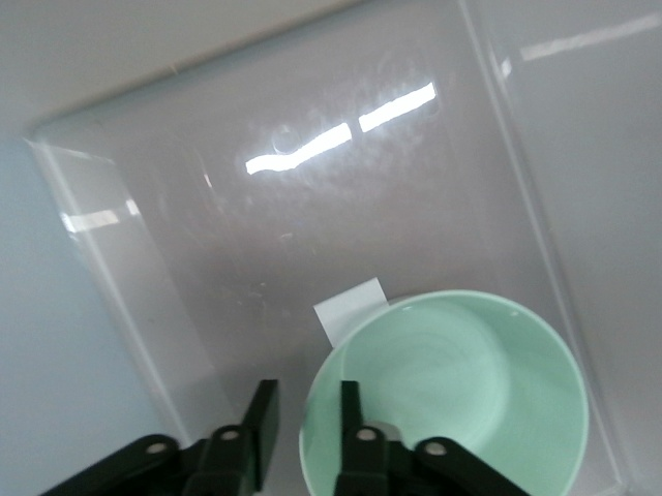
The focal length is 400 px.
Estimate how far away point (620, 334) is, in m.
0.215
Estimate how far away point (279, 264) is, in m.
0.198
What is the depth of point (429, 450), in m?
0.108
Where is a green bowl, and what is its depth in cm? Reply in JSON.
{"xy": [465, 367], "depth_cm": 20.9}
